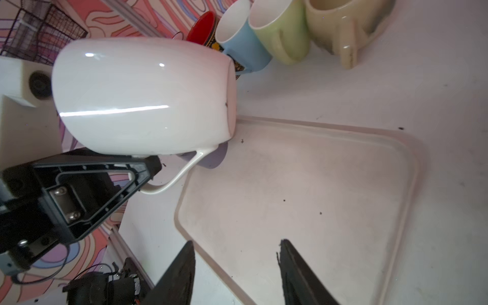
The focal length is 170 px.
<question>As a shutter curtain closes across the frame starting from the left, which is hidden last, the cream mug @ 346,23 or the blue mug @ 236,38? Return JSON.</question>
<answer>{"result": "the cream mug"}</answer>
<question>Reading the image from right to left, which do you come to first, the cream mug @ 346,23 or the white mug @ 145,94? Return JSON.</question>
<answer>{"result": "the cream mug"}</answer>
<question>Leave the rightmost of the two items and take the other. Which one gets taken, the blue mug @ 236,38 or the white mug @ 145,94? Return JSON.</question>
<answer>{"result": "the white mug"}</answer>
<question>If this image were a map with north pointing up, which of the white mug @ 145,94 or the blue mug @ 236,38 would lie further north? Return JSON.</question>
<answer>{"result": "the blue mug"}</answer>
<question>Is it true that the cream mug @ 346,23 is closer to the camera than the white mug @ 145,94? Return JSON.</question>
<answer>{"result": "no"}</answer>
